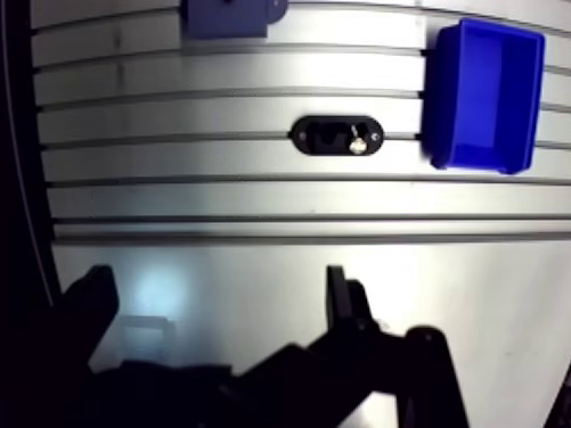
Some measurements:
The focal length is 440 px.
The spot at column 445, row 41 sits 428 millimeters from the camera.
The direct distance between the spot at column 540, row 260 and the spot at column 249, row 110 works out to 437 millimeters.
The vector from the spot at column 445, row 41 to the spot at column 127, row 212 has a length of 427 millimeters.
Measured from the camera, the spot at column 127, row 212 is 524 millimeters away.
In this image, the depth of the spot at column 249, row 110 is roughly 485 millimeters.
